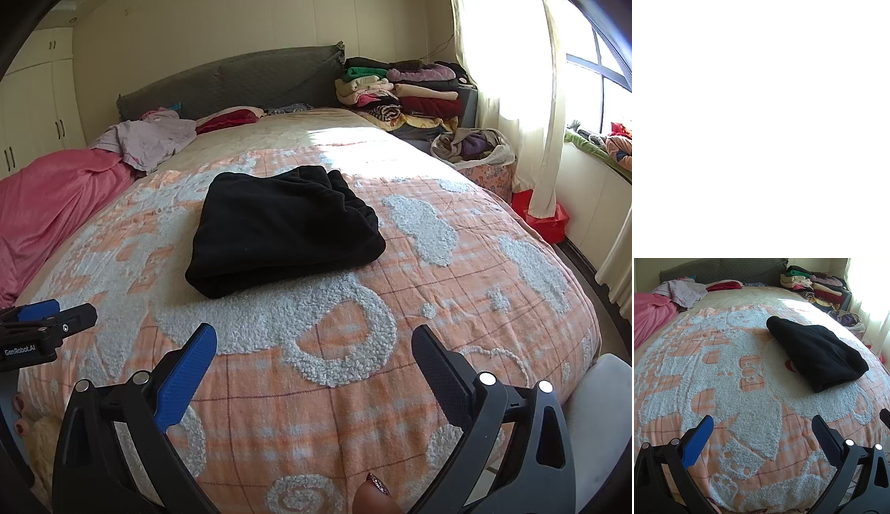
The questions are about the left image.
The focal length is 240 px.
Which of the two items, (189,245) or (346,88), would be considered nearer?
(189,245)

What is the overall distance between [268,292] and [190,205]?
1.030 feet

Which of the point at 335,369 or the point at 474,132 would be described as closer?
the point at 335,369

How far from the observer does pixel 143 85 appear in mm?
1438

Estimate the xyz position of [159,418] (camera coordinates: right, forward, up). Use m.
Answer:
(-0.048, 0.051, -0.049)

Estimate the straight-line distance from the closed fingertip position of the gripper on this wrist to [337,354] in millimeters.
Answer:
72

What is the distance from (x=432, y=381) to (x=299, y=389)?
0.115 m

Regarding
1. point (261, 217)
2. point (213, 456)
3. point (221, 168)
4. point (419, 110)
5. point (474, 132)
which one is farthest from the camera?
point (419, 110)

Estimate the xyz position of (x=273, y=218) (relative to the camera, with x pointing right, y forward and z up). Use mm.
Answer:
(-43, 250, 43)

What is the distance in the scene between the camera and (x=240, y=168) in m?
0.581

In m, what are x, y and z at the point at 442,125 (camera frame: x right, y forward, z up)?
(0.933, 1.386, 0.973)

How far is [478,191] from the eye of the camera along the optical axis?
1.321 ft

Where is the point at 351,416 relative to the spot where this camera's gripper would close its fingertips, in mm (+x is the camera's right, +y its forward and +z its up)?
(26, 18, -75)

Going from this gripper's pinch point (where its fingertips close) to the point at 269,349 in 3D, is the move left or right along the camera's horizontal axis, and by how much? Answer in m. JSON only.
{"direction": "left", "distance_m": 0.039}

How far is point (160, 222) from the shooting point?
393 mm

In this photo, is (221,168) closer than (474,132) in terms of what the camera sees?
Yes

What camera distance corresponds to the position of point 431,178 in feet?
1.459

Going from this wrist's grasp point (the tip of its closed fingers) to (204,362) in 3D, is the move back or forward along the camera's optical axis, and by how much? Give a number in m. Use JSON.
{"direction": "back", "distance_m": 0.036}

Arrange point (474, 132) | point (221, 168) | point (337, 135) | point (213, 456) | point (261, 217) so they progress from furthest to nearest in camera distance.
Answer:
point (474, 132) → point (337, 135) → point (221, 168) → point (261, 217) → point (213, 456)

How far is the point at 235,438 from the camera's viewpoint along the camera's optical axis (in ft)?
0.440

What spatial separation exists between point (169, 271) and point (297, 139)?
28.55 inches

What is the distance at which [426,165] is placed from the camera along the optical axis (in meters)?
0.514

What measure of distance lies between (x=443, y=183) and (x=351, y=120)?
856mm

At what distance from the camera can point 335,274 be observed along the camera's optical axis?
0.251 metres

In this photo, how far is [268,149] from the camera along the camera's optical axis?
0.727 metres

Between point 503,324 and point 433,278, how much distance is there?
0.094 meters

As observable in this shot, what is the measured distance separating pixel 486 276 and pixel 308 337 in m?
0.213
